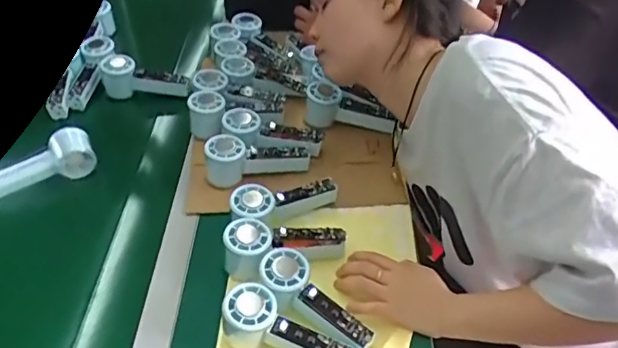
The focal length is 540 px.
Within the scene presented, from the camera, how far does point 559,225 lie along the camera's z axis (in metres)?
0.498

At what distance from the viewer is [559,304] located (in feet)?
1.655

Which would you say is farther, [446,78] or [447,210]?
[447,210]

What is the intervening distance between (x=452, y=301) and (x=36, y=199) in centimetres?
60.2

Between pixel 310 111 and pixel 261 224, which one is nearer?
pixel 261 224

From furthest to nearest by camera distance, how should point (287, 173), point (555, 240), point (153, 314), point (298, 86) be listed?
point (298, 86), point (287, 173), point (153, 314), point (555, 240)

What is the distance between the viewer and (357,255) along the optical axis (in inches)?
26.37

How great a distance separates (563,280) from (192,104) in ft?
1.836

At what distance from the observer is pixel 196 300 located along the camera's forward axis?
2.101ft

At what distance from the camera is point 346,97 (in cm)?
86.1

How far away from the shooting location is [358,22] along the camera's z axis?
70.4 cm

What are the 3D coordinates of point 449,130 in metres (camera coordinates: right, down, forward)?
(0.154, -0.047, 0.589)

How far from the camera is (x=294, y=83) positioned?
89.5 centimetres

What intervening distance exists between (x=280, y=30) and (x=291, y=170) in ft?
1.253

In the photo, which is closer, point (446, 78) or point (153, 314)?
point (446, 78)

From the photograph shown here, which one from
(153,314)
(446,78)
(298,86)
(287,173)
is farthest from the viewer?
(298,86)

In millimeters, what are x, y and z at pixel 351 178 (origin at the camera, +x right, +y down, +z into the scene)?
(63, 7, 803)

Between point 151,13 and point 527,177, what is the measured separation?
1.153 meters

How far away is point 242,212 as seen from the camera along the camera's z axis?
2.204 ft

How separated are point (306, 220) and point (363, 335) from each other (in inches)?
7.69

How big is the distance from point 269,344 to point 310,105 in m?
0.389

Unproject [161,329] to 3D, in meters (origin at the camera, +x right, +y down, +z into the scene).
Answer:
(-0.170, 0.178, 0.619)

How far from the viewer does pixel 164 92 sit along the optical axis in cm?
91.9
